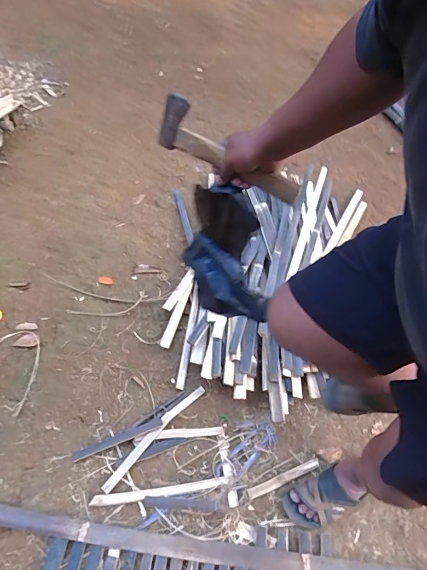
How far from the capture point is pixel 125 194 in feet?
5.74

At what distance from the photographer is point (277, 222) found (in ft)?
5.05

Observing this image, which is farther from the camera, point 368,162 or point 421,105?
point 368,162

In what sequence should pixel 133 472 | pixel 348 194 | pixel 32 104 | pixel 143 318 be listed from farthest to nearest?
1. pixel 32 104
2. pixel 348 194
3. pixel 143 318
4. pixel 133 472

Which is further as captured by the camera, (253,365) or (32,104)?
(32,104)

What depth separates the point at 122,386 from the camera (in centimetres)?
117.3

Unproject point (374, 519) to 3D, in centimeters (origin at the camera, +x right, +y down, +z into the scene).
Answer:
(40.9, 59.4, 101.6)

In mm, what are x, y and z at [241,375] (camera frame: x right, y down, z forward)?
(81, 261, 1144)

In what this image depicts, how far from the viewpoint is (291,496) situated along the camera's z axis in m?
1.04

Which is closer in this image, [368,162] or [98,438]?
[98,438]

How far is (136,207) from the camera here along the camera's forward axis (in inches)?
66.69

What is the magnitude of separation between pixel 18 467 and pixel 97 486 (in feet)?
0.70

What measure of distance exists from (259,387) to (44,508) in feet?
2.10

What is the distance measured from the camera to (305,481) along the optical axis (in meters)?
1.06

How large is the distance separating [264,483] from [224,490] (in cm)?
10.8

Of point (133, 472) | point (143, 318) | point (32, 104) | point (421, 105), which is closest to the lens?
point (421, 105)

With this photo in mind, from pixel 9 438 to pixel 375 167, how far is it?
1.91 metres

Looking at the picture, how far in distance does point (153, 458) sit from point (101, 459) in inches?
5.35

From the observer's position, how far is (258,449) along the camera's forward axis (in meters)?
1.09

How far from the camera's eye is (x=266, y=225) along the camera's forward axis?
1.54 meters

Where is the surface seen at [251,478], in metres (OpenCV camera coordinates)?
(0.101, 0.511, 1.055)

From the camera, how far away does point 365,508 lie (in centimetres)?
102.1

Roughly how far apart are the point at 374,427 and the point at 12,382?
41.82 inches
